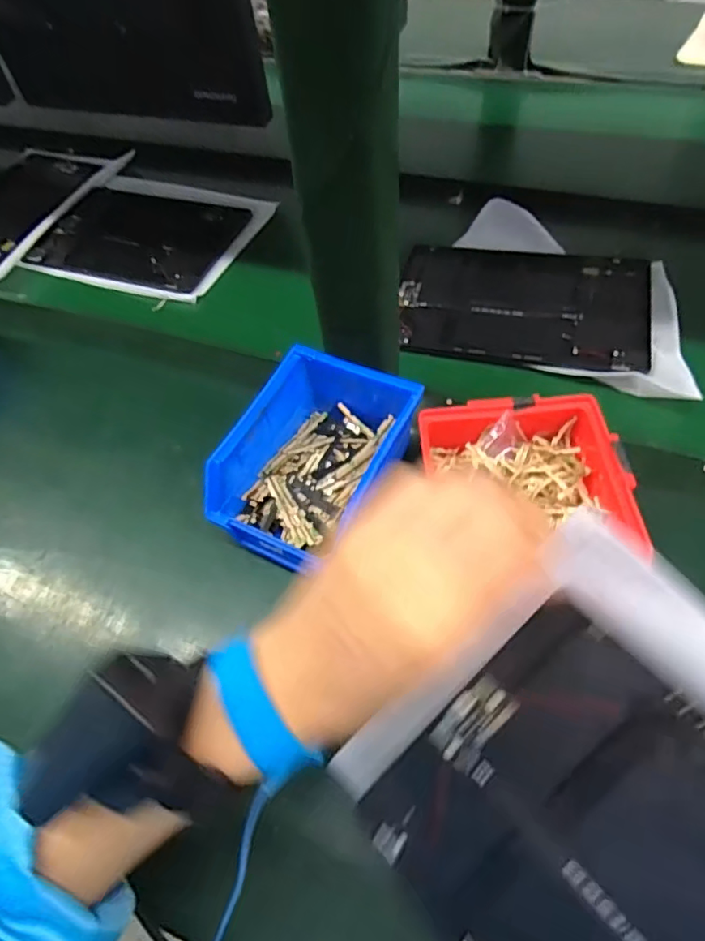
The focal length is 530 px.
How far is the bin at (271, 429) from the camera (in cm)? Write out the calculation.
Opposite edges: (371, 369), (240, 545)
Real size ≈ 15.9 cm
Size in the image = sqrt((371 - 240)^2 + (545 - 369)^2) = 219 px
Depth = focal length * real size / size in the image = 530 * 15.9 / 219 = 38.5 cm
